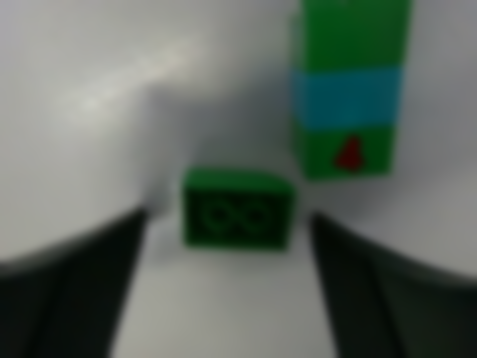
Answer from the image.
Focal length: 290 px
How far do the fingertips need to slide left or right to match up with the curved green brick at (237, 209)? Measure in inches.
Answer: right 0.2 inches
